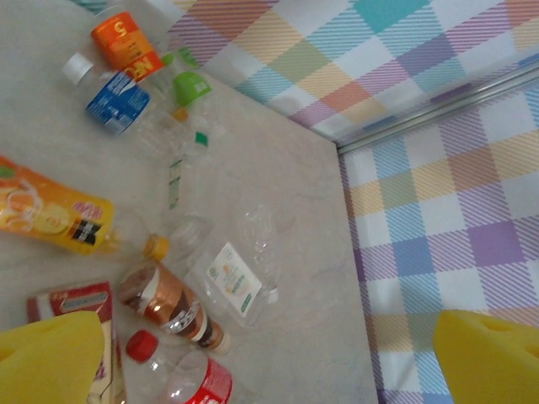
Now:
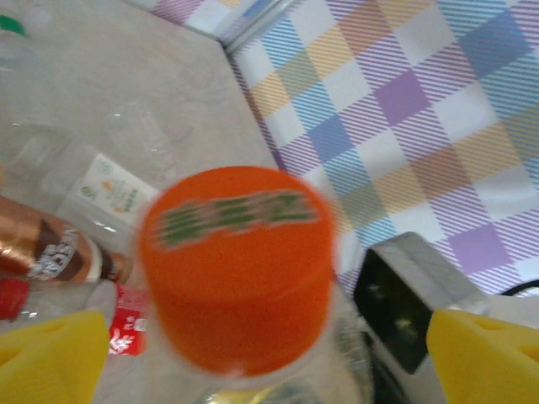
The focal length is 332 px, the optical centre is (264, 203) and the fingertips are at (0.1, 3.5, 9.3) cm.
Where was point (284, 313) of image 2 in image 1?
out of view
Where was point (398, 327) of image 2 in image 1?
out of view
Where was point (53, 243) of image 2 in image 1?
[184, 310]
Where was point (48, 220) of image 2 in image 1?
[185, 292]
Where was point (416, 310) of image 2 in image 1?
out of view
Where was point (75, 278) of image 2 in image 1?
[186, 337]
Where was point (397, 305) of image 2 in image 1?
out of view
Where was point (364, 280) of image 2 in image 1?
out of view
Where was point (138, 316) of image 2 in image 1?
[212, 397]
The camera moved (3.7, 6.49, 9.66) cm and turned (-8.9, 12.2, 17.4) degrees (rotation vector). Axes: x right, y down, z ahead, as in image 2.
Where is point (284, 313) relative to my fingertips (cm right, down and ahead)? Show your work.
In image 1: out of view, so can't triangulate
Depth by eye ≈ 5.3 cm
Right of the camera = (x - centre x) * depth / focal length = (284 - 264) * 5.3 / 332 = 0.3 cm
Down from the camera = (y - centre y) * depth / focal length = (313 - 203) * 5.3 / 332 = 1.8 cm
Offset = (right, down, depth) - fingertips = (0.3, 1.8, 5.3) - (0.1, 3.5, 9.3) = (0.2, -1.7, -4.0) cm
Between the fingers? no
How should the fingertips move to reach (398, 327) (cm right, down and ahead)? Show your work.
In image 1: out of view, so can't triangulate
Depth by eye ≈ 13.5 cm
Right of the camera = (x - centre x) * depth / focal length = (398 - 264) * 13.5 / 332 = 5.4 cm
Down from the camera = (y - centre y) * depth / focal length = (327 - 203) * 13.5 / 332 = 5.0 cm
Offset = (right, down, depth) - fingertips = (5.4, 5.0, 13.5) - (0.1, 3.5, 9.3) = (5.3, 1.5, 4.2) cm
Between the fingers? no
